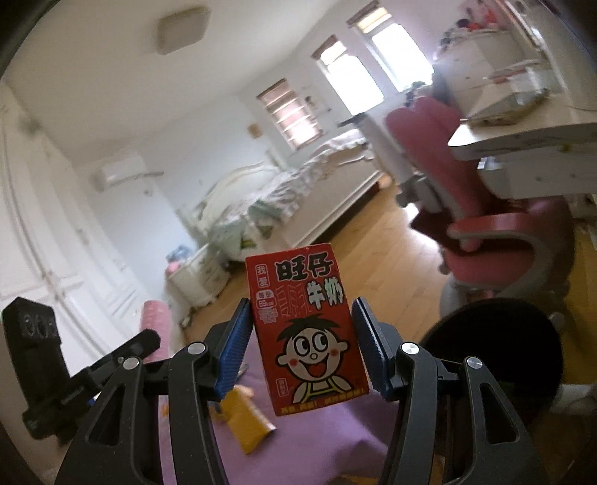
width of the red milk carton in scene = 2 inches
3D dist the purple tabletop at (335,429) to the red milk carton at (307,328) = 9 inches
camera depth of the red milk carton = 4 inches
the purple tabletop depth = 9 inches
